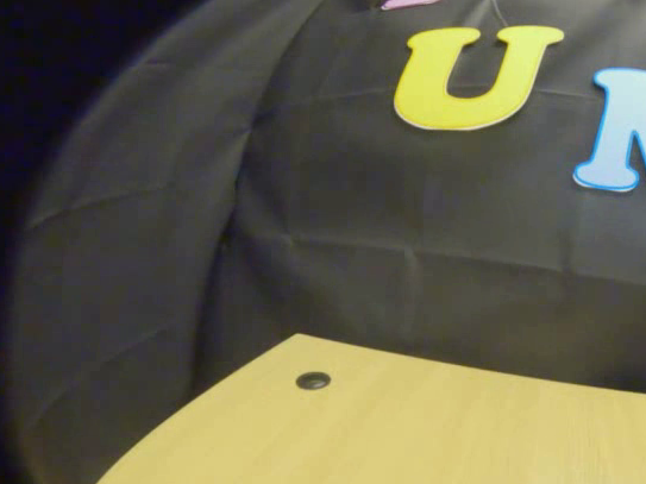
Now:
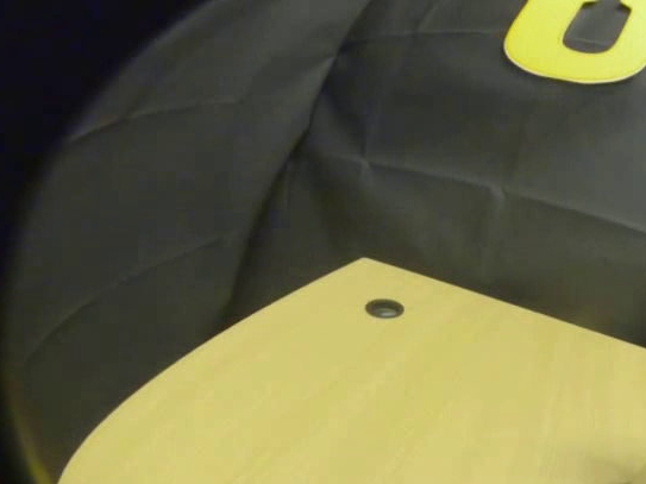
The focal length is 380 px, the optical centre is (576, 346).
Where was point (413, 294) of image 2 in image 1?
[339, 363]
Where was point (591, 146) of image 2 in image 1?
[485, 193]
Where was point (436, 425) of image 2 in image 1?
[355, 483]
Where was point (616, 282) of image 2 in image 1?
[535, 322]
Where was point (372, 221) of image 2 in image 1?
[301, 297]
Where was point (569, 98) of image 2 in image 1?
[461, 146]
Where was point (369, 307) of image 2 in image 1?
[300, 381]
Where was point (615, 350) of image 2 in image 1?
[538, 389]
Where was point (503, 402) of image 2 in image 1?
[418, 456]
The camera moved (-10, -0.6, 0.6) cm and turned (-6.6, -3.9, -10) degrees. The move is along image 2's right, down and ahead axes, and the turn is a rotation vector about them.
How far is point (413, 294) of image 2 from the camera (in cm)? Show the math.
In image 1: (339, 363)
Lens distortion: too large to triangulate
Depth ≈ 63.7 cm
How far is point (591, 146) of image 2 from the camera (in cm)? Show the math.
In image 1: (485, 193)
Lens distortion: too large to triangulate
Depth ≈ 67.6 cm
